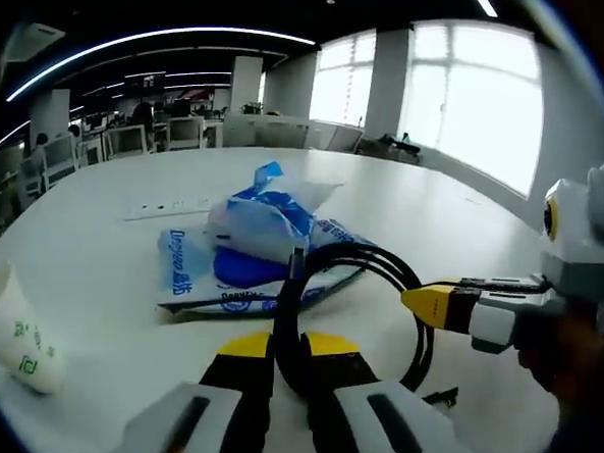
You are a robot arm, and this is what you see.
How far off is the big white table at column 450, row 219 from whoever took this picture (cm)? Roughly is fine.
47

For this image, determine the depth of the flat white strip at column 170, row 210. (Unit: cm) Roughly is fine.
30

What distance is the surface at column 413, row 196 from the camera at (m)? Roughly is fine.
0.58

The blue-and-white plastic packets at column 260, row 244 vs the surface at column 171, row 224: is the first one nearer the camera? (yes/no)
Yes.

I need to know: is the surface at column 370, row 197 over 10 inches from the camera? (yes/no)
Yes.

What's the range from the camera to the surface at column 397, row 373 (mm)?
126

